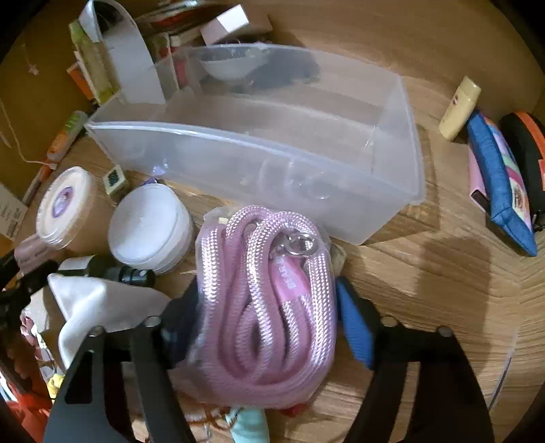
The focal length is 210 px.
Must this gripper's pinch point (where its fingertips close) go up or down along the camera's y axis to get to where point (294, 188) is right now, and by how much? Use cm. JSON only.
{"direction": "up", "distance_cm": 5.7}

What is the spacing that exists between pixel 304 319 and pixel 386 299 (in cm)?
7.1

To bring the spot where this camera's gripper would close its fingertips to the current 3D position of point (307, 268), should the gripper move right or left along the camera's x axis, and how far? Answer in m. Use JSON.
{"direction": "right", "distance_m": 0.019}

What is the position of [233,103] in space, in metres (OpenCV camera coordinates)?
(-0.045, -0.152, 0.225)

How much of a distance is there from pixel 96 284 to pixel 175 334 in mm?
54

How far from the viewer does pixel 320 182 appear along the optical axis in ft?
0.319

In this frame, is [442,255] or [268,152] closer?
[268,152]

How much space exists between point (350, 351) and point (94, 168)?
34.0 cm

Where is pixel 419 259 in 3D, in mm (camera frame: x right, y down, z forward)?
(118, 25, 134)

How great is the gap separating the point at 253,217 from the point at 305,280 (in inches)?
1.86

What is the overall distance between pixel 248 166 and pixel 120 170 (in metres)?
0.160

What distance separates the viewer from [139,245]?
0.121m

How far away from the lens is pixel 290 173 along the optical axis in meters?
0.100

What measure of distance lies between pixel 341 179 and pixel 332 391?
0.128m

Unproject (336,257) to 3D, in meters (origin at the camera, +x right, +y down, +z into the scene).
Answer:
(0.043, 0.020, 0.131)

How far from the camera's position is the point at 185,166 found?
13.8 centimetres

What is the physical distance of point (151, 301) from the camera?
4.12 inches

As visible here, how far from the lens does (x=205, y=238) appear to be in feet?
0.356

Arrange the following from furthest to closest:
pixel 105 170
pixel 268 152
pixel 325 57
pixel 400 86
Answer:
pixel 105 170 → pixel 325 57 → pixel 400 86 → pixel 268 152

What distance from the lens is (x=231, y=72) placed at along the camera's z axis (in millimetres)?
203

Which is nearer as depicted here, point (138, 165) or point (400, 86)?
point (400, 86)

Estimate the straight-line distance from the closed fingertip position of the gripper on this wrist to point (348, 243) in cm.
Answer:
6.2

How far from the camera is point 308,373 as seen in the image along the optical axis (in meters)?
0.083

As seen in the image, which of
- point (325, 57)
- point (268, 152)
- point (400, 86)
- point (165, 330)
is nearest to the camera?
point (165, 330)

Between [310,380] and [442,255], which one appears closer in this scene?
[310,380]

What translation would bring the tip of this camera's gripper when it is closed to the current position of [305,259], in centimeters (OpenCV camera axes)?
(1.8, -1.9, -1.5)

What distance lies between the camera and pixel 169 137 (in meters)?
0.109
